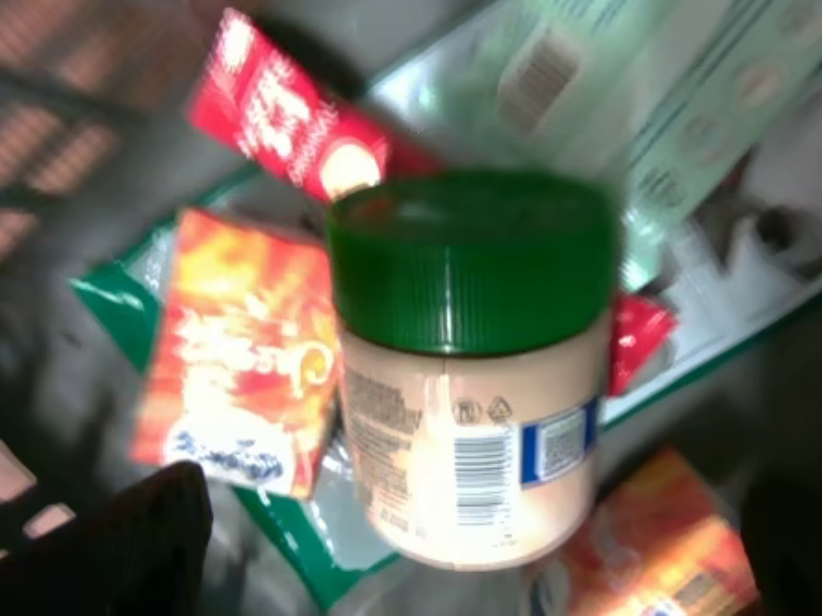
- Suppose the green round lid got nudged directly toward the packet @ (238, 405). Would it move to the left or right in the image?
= left
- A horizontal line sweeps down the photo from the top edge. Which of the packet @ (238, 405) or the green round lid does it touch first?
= the green round lid
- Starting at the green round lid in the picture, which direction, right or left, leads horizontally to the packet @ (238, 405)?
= left
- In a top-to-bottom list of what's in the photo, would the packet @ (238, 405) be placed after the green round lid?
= yes
